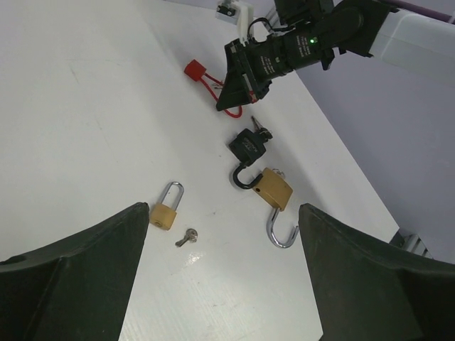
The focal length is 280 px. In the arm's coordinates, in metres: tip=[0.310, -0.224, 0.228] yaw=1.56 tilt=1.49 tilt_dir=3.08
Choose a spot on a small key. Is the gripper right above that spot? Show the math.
Small key: pixel (192, 234)
Spot straight below the gripper: (119, 284)
Offset right in the image ~ 0.079 m
Offset up in the image ~ 0.074 m
Image right, in the arm's axes = (cos(yaw), sin(yaw)) = (cos(1.56), sin(1.56)) = (0.011, 1.000)
Image up, in the arm's axes = (-sin(yaw), cos(yaw)) = (-1.000, 0.011)
Move = offset right * image right + offset up * image up = 0.079 * (0.011, 1.000) + 0.074 * (-1.000, 0.011) = (-0.073, 0.080) m
Target = tip + move = (0.310, -0.224) + (-0.073, 0.080) = (0.237, -0.144) m
Length of the move = sqrt((-0.073)**2 + 0.080**2) = 0.108 m
Lined up (within 0.02 m)? 0.108 >= 0.02, so no
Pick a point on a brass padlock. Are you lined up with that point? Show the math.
Brass padlock: pixel (274, 190)
Spot straight below the gripper: (119, 284)
Offset right in the image ~ 0.216 m
Offset up in the image ~ 0.175 m
Image right, in the arm's axes = (cos(yaw), sin(yaw)) = (cos(1.56), sin(1.56)) = (0.011, 1.000)
Image up, in the arm's axes = (-sin(yaw), cos(yaw)) = (-1.000, 0.011)
Move = offset right * image right + offset up * image up = 0.216 * (0.011, 1.000) + 0.175 * (-1.000, 0.011) = (-0.173, 0.218) m
Target = tip + move = (0.310, -0.224) + (-0.173, 0.218) = (0.137, -0.006) m
Length of the move = sqrt((-0.173)**2 + 0.218**2) = 0.278 m
Lined up (within 0.02 m)? 0.278 >= 0.02, so no
